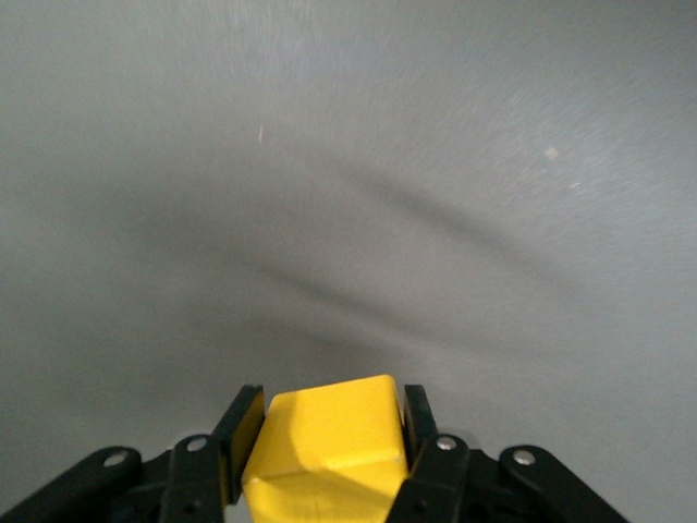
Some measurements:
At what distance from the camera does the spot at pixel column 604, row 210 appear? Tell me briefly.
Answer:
Close to 18.4cm.
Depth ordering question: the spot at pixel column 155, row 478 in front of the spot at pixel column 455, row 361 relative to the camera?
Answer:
yes
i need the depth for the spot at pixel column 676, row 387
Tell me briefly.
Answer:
19.5cm, roughly.
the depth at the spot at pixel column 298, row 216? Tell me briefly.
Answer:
It's roughly 19.5cm from the lens.
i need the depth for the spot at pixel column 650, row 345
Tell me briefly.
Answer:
I'd estimate 19.3cm.
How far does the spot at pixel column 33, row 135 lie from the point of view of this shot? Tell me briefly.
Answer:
Approximately 19.9cm.
